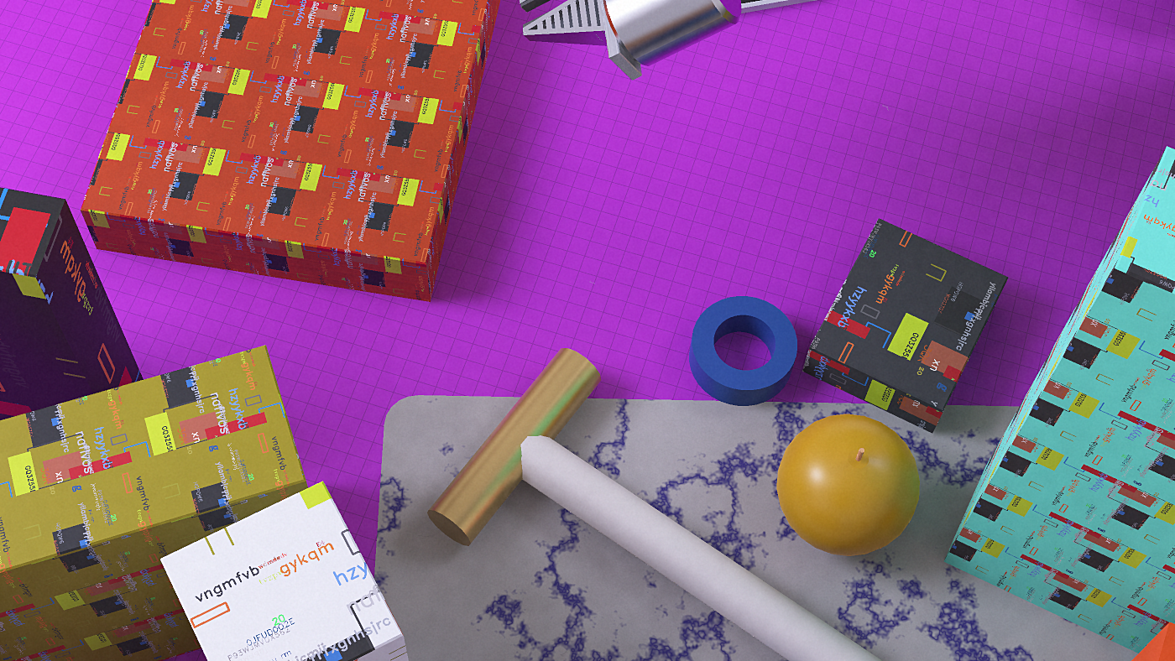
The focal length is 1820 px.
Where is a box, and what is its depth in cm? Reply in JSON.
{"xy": [904, 325], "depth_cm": 93.0}
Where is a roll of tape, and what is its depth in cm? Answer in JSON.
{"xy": [753, 323], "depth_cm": 94.8}
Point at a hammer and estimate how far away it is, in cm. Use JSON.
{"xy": [621, 516], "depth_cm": 88.2}
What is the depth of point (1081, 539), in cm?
81.5
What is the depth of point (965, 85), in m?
1.036
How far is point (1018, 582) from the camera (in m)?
0.881
